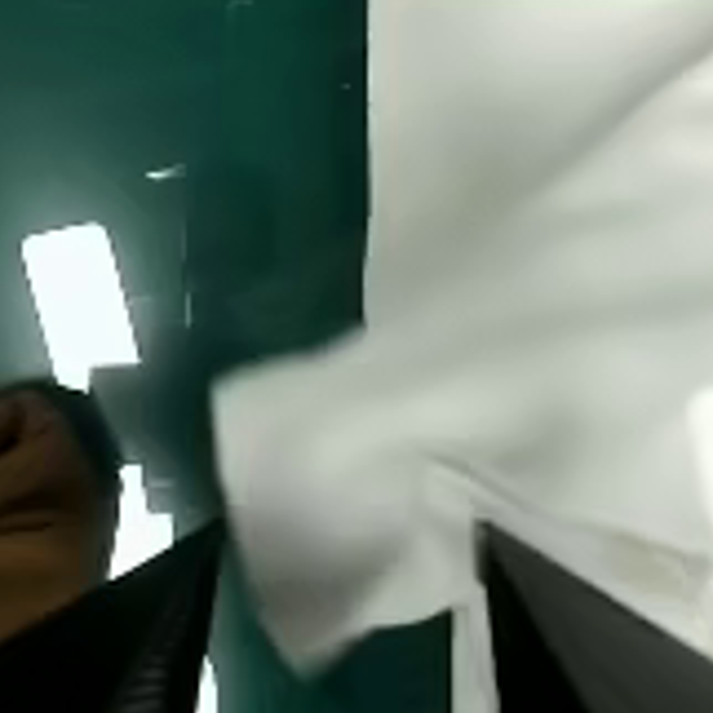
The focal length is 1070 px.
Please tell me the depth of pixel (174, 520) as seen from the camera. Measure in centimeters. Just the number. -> 25.4
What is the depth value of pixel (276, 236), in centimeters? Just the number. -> 25.1
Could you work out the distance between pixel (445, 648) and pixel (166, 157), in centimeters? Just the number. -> 13.6
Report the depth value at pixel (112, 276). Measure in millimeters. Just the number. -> 248
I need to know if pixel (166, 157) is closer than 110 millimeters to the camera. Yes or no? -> no
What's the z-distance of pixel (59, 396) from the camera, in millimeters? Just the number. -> 249
